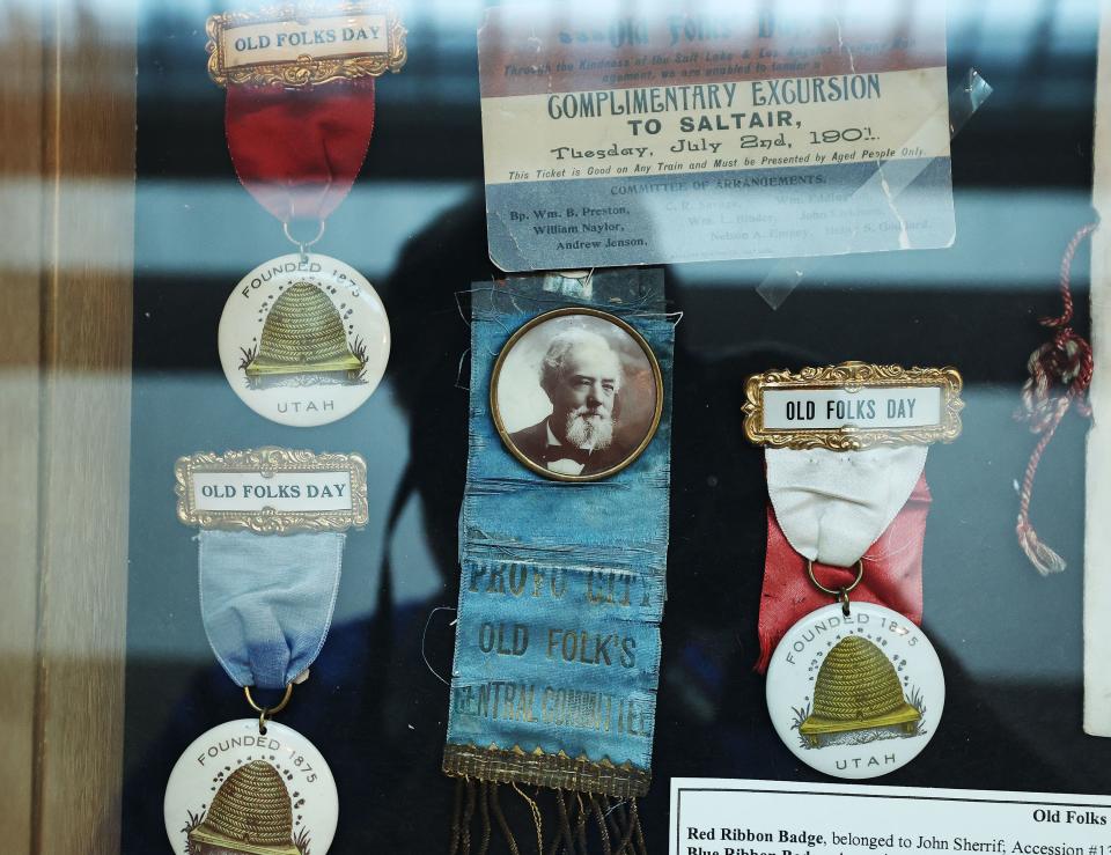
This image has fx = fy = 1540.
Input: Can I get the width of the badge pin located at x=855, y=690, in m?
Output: Somewhere near 0.04 m.
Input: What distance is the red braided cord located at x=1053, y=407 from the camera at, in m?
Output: I'd say 0.38 m.
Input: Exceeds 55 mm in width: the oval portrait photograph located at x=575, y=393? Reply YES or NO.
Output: NO
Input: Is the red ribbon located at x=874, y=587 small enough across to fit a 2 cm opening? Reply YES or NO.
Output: NO
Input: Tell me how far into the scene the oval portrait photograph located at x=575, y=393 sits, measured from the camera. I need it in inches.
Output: Somewhere near 15 in.
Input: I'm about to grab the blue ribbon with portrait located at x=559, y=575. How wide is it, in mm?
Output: Something like 50 mm.
